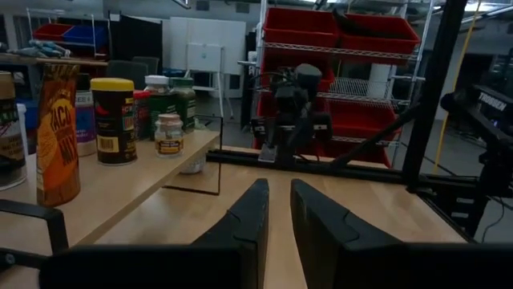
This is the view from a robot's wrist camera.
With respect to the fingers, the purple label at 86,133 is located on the left.
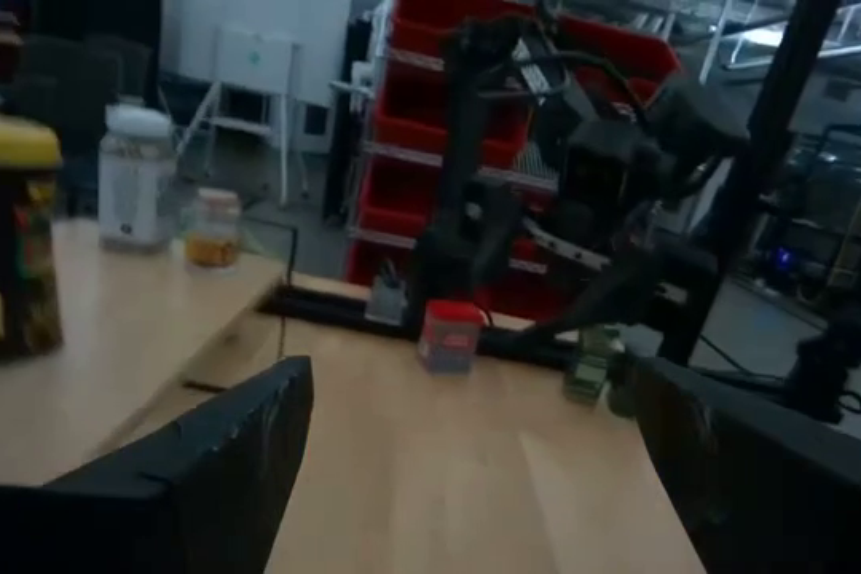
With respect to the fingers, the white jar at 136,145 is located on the left.
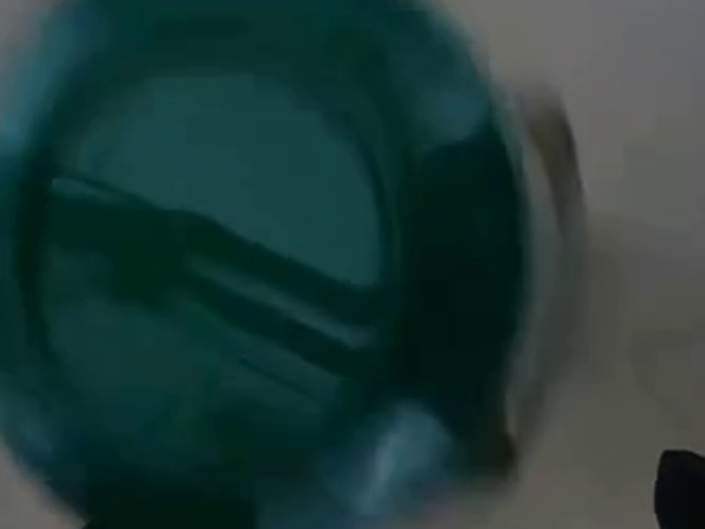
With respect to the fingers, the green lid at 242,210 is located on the left.
